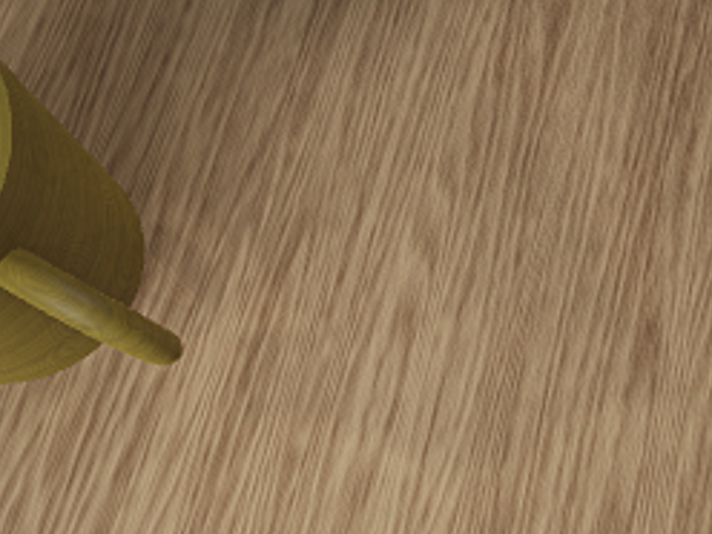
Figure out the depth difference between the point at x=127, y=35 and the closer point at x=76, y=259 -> 73mm more distance.
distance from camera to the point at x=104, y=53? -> Maybe 245mm.
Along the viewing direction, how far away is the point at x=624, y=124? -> Roughly 237mm from the viewpoint.
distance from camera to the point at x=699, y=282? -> About 219mm.
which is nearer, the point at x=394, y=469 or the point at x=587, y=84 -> The point at x=394, y=469 sits closer.
